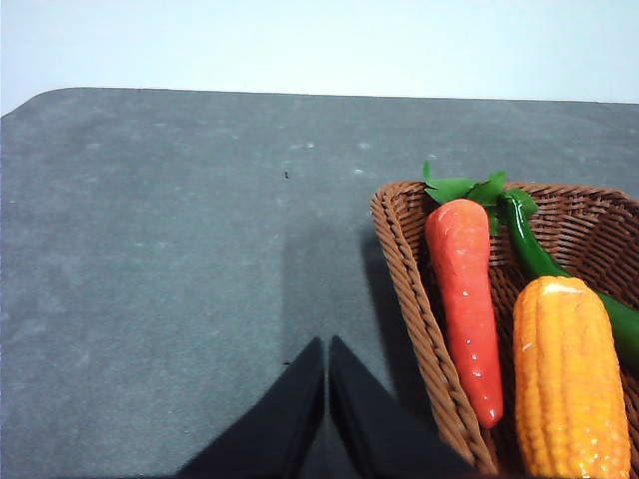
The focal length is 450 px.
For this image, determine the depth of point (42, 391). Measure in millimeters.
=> 240mm.
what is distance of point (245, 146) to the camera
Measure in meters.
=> 0.529m.
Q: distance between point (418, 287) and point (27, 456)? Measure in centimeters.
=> 20.1cm.
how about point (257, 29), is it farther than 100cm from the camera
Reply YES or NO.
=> NO.
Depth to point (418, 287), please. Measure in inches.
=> 8.9in.
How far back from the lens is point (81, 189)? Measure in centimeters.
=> 42.0cm.
